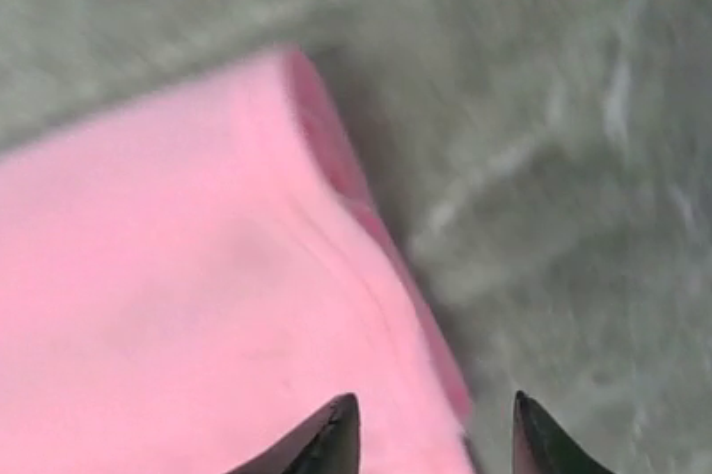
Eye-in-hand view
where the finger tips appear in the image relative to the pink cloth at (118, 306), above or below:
below
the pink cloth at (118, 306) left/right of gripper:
left
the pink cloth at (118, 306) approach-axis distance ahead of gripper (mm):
50
